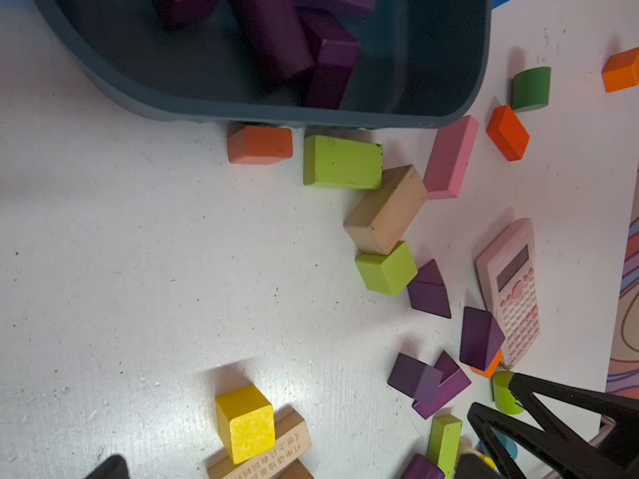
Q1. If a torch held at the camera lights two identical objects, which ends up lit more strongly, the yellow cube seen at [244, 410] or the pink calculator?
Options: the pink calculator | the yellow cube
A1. the yellow cube

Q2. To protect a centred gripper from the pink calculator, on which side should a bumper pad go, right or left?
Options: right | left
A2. right

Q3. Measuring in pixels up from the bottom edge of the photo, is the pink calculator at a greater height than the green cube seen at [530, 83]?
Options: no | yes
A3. no

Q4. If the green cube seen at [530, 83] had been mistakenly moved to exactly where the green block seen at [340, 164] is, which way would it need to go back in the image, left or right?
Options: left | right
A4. right

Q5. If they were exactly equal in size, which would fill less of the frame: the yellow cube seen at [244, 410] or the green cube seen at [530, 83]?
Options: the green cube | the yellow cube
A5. the green cube

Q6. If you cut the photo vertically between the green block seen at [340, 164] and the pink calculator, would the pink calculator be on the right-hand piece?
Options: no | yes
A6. yes

